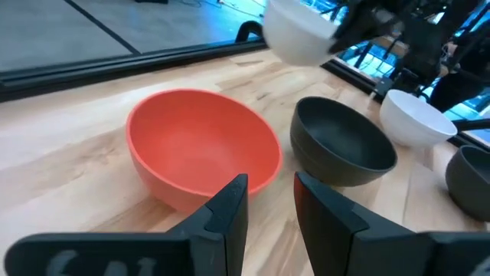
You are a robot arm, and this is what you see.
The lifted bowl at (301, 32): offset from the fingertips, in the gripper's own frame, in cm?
Move 6.5 cm right, 8.0 cm up and 28.3 cm forward.
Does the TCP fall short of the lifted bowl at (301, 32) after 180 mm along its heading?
Yes
